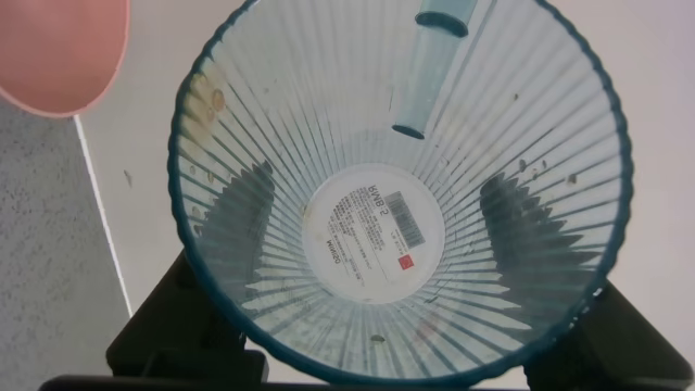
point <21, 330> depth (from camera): 32.2 centimeters.
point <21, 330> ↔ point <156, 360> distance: 37.9 centimeters.
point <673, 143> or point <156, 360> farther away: Point <673, 143>.
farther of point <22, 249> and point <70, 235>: Point <70, 235>.
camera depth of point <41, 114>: 21.0 centimeters.
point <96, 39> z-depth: 26.5 centimeters.
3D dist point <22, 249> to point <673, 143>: 59.6 centimeters.
